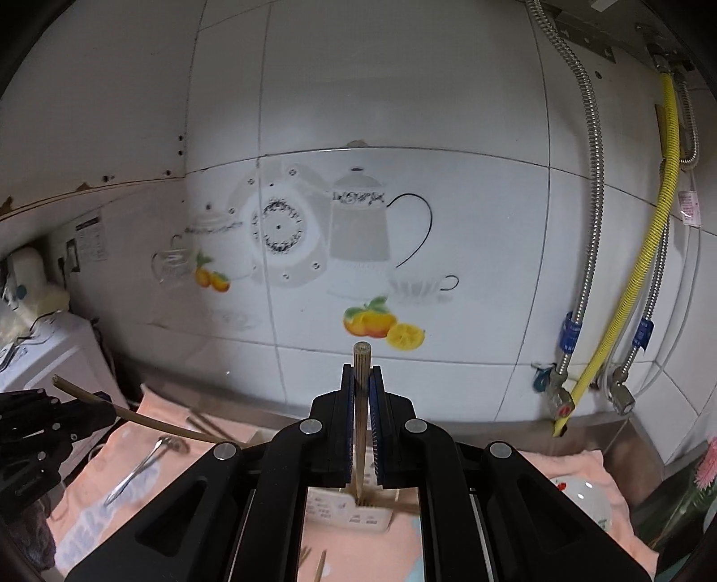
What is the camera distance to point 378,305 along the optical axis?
32.2 centimetres

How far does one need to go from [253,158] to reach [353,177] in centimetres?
12.5

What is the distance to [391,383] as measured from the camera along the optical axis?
14.31 inches

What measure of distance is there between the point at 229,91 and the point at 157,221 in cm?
22.2

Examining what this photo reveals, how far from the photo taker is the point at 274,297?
0.343 m

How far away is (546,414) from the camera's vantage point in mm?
340

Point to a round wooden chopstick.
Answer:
(361,359)

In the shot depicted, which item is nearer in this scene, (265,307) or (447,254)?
(447,254)

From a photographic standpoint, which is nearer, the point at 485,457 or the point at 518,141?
the point at 485,457

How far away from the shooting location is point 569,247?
0.247 metres

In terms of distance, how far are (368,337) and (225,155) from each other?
0.295 meters

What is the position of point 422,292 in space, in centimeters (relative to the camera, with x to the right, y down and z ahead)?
(7.3, -1.4, 30.5)

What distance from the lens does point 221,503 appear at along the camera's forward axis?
48mm

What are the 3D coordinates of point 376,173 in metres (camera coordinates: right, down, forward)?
(0.020, -0.136, 0.263)

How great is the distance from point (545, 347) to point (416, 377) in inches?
7.18

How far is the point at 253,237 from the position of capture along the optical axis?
31.5 cm

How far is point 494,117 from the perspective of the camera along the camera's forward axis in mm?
212

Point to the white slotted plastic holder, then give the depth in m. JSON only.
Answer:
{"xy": [353, 514], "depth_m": 0.270}

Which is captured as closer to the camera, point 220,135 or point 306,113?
point 306,113
